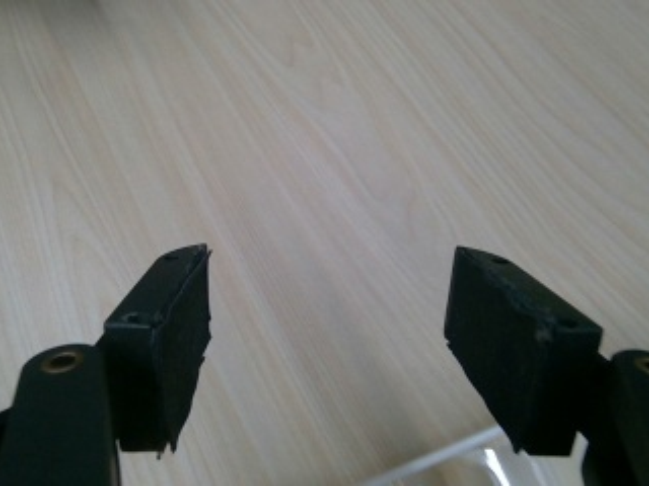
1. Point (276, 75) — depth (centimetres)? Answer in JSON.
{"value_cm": 29.1}
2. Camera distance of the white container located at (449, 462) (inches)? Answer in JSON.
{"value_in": 8.3}
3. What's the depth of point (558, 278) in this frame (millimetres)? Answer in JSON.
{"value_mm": 252}
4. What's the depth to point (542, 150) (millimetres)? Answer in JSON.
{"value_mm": 284}
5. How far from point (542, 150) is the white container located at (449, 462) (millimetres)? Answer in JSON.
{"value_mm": 192}
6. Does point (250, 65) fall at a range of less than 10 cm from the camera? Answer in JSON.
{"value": false}
